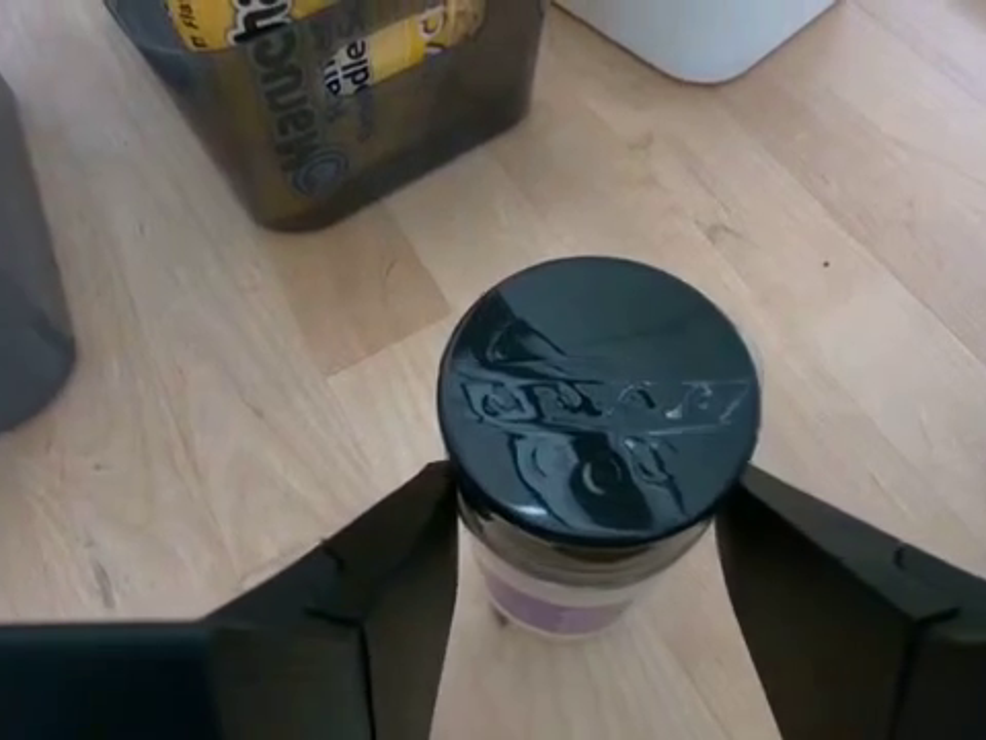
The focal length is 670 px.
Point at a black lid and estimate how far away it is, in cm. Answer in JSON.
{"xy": [596, 399], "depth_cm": 8.9}
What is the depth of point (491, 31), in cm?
21.5
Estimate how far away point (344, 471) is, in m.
0.20
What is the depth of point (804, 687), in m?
0.08
